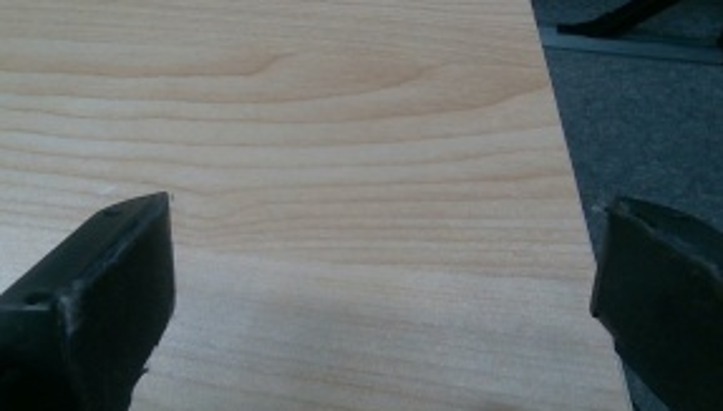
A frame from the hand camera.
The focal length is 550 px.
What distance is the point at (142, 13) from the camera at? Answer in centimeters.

about 20.8 centimeters

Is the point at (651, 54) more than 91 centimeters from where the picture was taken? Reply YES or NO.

YES

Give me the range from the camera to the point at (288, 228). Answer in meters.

about 0.145 meters

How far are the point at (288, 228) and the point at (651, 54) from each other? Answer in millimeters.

about 1364 millimeters

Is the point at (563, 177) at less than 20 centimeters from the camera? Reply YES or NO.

YES

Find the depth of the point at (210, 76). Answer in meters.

about 0.185 meters

